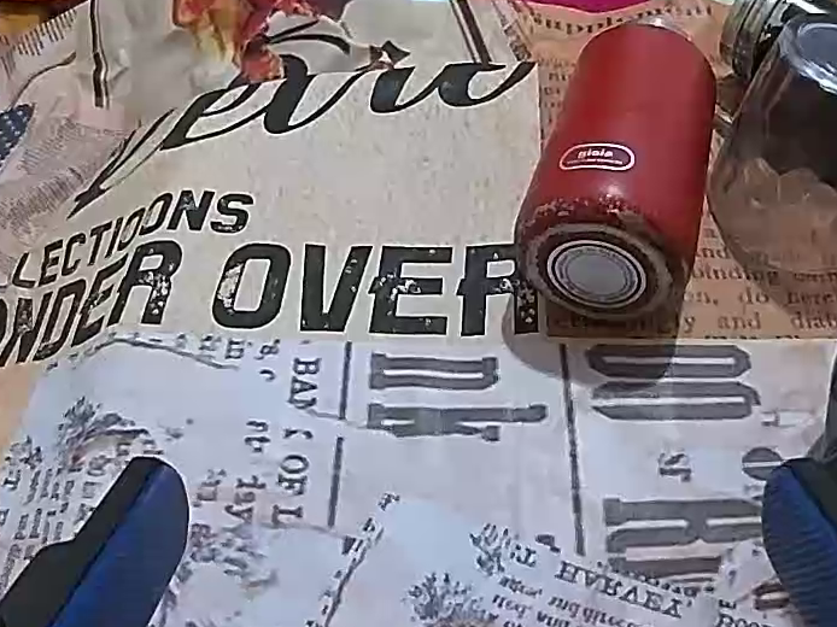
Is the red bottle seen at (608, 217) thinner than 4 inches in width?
yes
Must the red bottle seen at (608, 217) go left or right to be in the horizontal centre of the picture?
left
